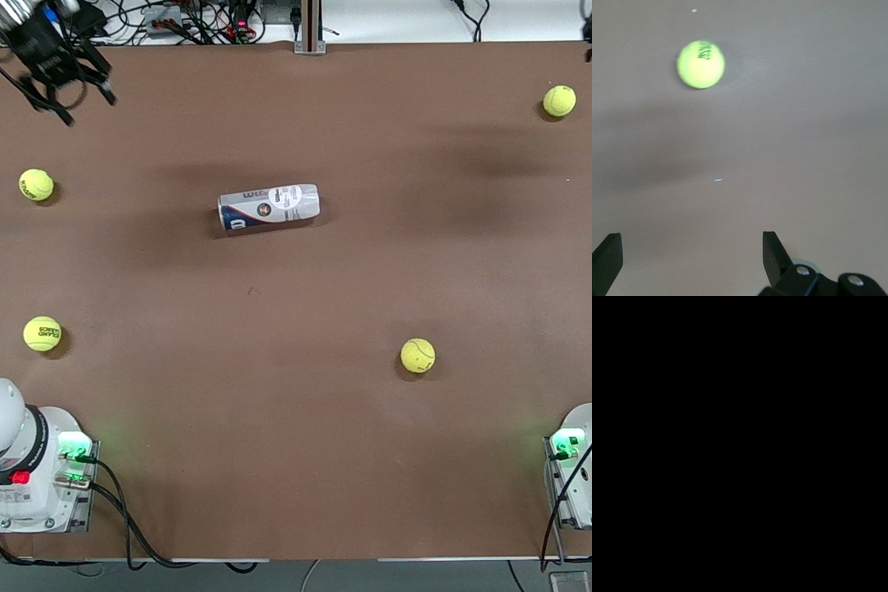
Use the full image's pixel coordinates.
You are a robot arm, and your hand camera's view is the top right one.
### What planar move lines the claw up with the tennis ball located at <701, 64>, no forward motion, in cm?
0.3 cm to the right, 15.7 cm up

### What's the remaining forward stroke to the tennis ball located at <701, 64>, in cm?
about 18.7 cm

